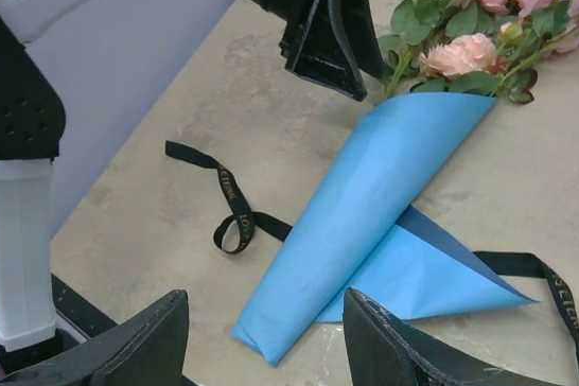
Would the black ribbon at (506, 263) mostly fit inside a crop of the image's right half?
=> yes
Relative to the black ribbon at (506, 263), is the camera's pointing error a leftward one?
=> yes
